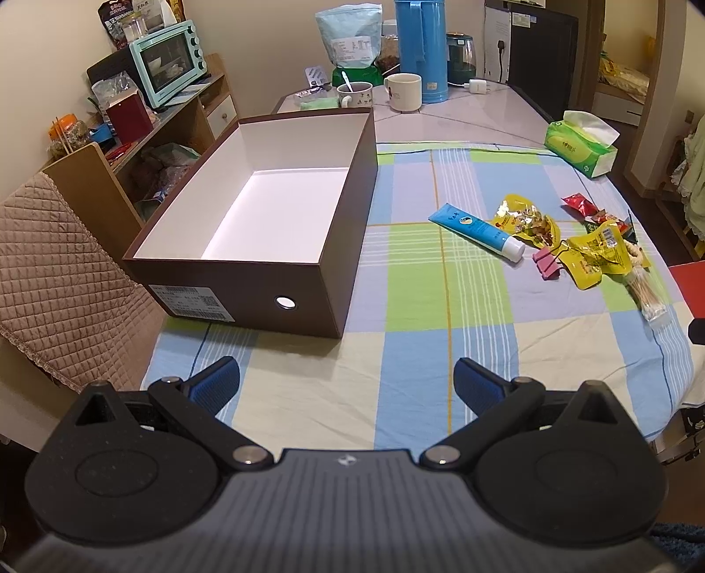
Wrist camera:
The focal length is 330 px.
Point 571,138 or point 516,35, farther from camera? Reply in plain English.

Of point 571,138 and point 516,35, the one farther from the camera is point 516,35.

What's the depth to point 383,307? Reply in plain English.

The picture puts point 383,307 at a depth of 14.8 in.

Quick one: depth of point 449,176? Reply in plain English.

In camera coordinates, point 449,176 has a depth of 20.8 in.

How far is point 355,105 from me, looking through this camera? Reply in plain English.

Point 355,105 is at a depth of 27.9 in.

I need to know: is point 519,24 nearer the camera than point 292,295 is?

no

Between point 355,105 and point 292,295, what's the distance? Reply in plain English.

The distance separating point 355,105 and point 292,295 is roughly 23.5 in.

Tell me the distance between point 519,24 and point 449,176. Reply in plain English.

Point 519,24 and point 449,176 are 34.5 in apart.

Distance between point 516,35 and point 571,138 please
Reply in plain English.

Straight-line distance, point 516,35 to point 571,138: 26.9 in.

